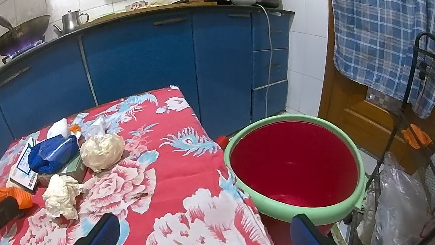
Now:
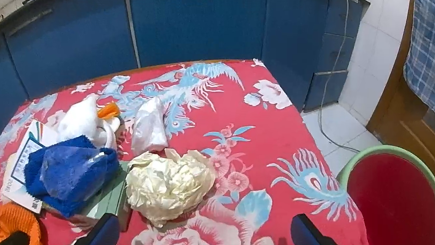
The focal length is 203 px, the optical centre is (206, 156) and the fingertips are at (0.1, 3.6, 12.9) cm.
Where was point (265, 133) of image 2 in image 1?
[164, 125]
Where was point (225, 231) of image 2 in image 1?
[130, 170]
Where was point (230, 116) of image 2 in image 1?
[145, 121]
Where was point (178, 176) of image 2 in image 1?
[103, 142]
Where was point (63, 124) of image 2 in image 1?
[49, 132]
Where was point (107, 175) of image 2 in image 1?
[72, 149]
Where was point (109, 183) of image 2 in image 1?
[73, 156]
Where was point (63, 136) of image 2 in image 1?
[50, 137]
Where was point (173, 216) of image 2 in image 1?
[102, 163]
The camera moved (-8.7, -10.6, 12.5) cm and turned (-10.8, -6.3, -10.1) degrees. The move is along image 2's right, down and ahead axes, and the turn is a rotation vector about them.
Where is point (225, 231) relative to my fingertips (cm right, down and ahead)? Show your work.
In image 1: (130, 170)
Lens distortion: small
Corrected for the turn = (130, 170) rotated by (10.8, 6.3, 10.1) degrees = (156, 121)
Shift in y = 121 − 231 = -110 px
Pixels from centre = 121 − 156 = -35 px
Depth = (focal length × move down − pixels from centre × move ahead) ÷ shift = (203 × (-10.6) − (-35) × 12.5) ÷ (-110) = (-2151.8 − (-437.5)) ÷ (-110) = -1714.3 ÷ (-110) = 15.6 cm
Right of the camera ≈ 1.5 cm
Down from the camera ≈ 6.0 cm
From the fingertips = (right, down, depth) − fingertips = (1.5, 6.0, 15.6) − (0.1, 3.6, 12.9) = (1.4, 2.4, 2.7) cm
Is that point where the fingertips would close? no
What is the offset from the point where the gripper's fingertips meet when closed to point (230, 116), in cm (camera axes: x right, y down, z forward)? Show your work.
In image 1: (145, 121)
Lens distortion: too large to triangulate
Estimated depth ≈ 23.8 cm
Right of the camera ≈ 2.8 cm
Down from the camera ≈ -4.9 cm
From the fingertips = (right, down, depth) − fingertips = (2.8, -4.9, 23.8) − (0.1, 3.6, 12.9) = (2.7, -8.5, 10.9) cm
Is that point where the fingertips would close? no
